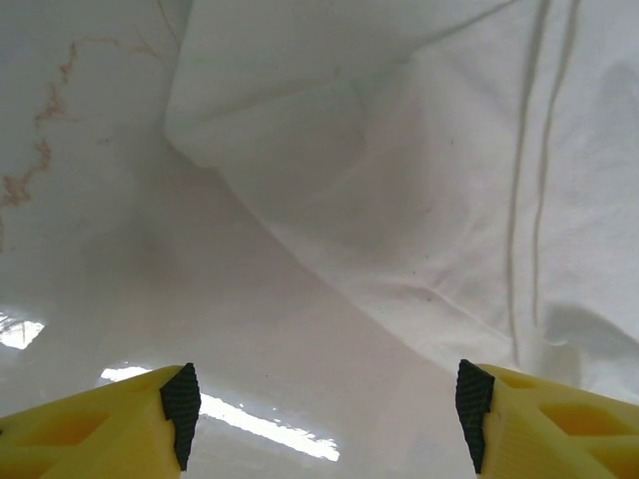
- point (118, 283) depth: 11 cm
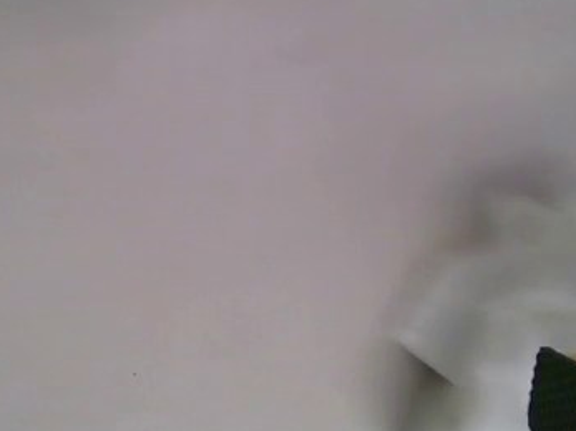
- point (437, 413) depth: 40 cm
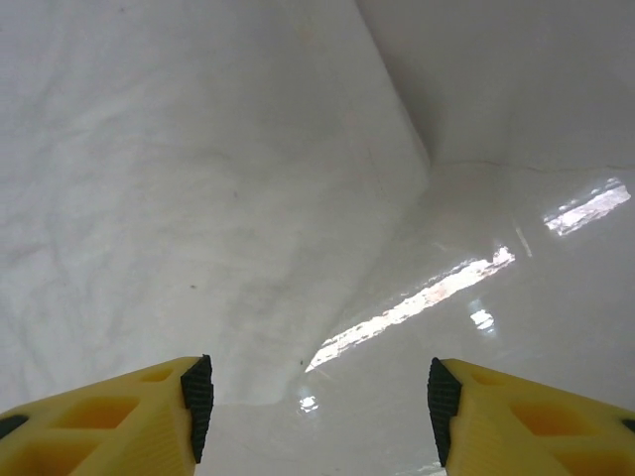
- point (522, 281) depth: 13 cm
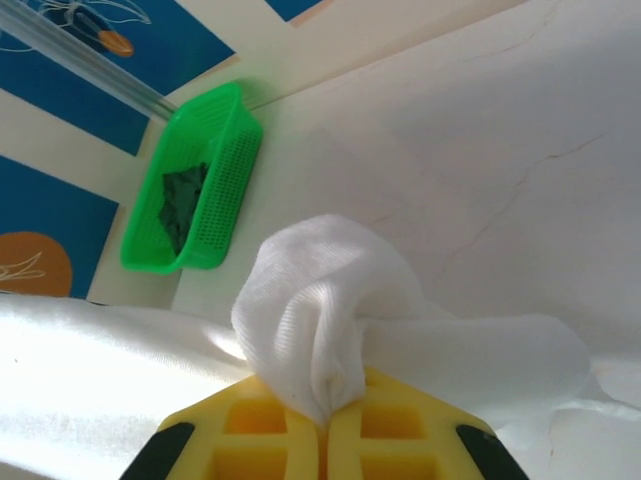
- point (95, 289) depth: 75 cm
